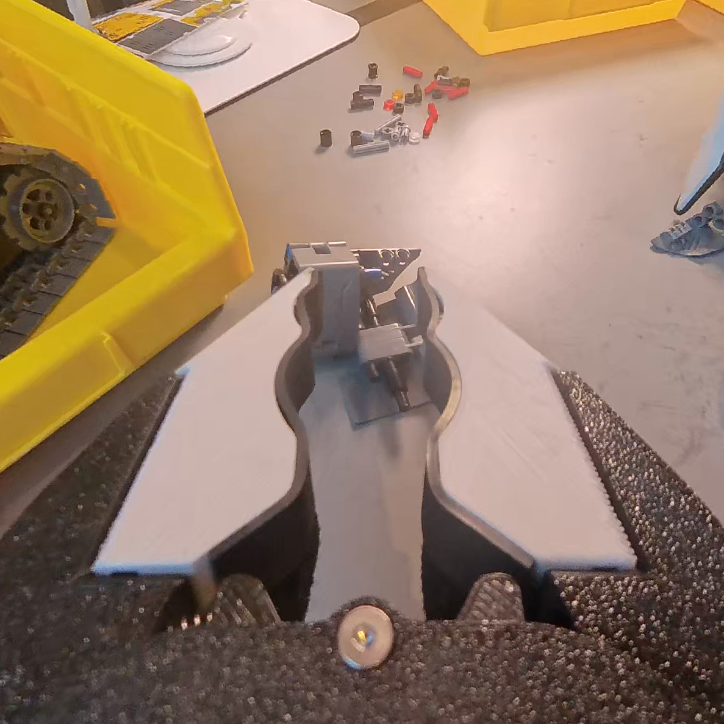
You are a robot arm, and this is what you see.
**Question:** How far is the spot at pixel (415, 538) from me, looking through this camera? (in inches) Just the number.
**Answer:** 7.1

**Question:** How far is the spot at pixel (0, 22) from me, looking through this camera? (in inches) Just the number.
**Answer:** 8.6

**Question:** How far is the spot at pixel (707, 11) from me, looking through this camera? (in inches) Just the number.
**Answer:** 15.5

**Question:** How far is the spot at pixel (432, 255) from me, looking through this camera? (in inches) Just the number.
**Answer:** 10.0

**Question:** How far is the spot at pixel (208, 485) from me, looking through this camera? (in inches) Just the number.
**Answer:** 3.0

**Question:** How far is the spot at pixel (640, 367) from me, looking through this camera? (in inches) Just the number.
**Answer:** 8.4

